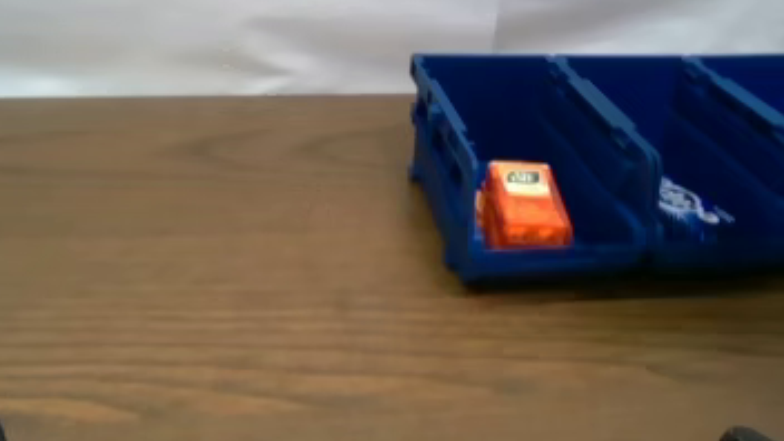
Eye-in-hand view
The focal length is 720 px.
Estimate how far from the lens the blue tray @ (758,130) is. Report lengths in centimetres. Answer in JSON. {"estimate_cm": 42.4}
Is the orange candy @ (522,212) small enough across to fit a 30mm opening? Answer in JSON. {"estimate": false}
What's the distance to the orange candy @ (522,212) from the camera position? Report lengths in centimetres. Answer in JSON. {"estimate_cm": 38.9}
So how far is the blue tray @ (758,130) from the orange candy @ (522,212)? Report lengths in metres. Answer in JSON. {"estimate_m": 0.160}
